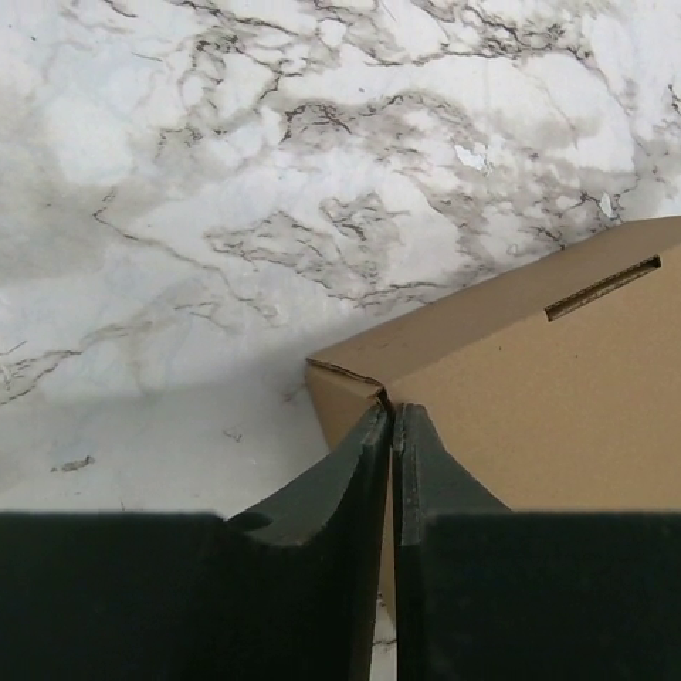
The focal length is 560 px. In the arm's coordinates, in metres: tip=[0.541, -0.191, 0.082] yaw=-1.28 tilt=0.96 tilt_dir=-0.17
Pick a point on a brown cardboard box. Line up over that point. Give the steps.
Brown cardboard box: at (588, 379)
Going straight down, the gripper lands at: (328, 397)
Offset right in the picture ≈ 0.074 m
Offset up in the picture ≈ 0.006 m
Picture right, in the arm's axes = (cos(yaw), sin(yaw)) = (cos(-1.28), sin(-1.28)) = (0.287, -0.958)
Picture up, in the arm's axes = (-sin(yaw), cos(yaw)) = (0.958, 0.287)
Move = offset right × picture right + offset up × picture up = 0.074 × (0.287, -0.958) + 0.006 × (0.958, 0.287) = (0.027, -0.069) m
New position = tip + move = (0.541, -0.191) + (0.027, -0.069) = (0.568, -0.260) m
Length of the move = √(0.027² + (-0.069)²) = 0.074 m
Already lined up (within 0.02 m)? 0.074 ≥ 0.02, so no
